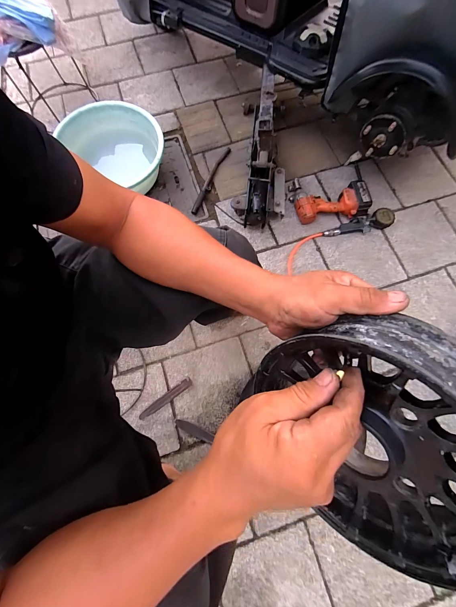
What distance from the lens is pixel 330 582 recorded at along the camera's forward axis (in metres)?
0.715

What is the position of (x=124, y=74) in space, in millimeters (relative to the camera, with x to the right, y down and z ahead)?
(-458, -1016, 1144)

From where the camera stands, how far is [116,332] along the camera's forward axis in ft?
1.562

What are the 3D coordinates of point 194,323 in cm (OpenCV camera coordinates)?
(-10.5, 5.9, 86.9)

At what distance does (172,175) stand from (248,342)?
717 mm

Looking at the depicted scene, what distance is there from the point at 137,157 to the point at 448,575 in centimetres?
131.8

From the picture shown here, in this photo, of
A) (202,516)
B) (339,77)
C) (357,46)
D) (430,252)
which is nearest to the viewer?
(202,516)

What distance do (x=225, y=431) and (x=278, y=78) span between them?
1336mm

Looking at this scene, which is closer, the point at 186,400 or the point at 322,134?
the point at 186,400

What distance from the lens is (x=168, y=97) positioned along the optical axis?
1.106 m

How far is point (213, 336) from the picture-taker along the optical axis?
2.859ft

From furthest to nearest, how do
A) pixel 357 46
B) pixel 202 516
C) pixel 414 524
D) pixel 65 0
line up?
pixel 65 0, pixel 357 46, pixel 414 524, pixel 202 516

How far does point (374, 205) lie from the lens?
0.946 m

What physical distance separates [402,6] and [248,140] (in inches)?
21.55

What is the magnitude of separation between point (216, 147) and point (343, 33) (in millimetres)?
528

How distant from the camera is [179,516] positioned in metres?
0.230

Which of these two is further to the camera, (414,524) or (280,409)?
(414,524)

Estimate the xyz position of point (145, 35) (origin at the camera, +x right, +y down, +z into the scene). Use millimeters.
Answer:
(-380, -1232, 1175)

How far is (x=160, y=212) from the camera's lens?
1.111 feet

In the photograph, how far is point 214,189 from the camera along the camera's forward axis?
1.018m

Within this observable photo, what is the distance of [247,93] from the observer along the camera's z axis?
1.084 meters

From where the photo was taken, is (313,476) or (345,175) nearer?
(313,476)

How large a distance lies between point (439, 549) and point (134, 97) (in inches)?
58.96
